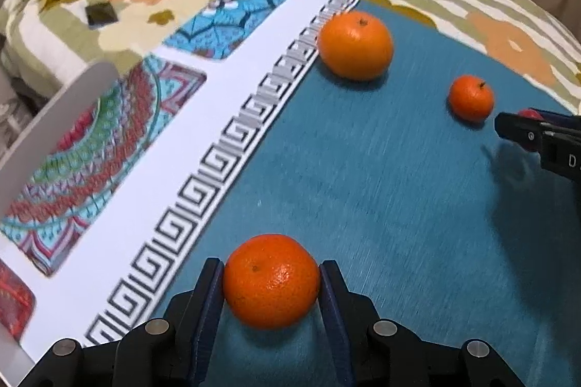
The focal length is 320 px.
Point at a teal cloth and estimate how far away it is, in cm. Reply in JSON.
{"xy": [377, 201], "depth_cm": 18.2}
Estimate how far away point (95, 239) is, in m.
0.166
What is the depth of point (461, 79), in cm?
20.4
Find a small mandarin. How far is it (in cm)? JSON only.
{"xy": [272, 288], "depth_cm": 10.1}
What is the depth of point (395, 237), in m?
0.171
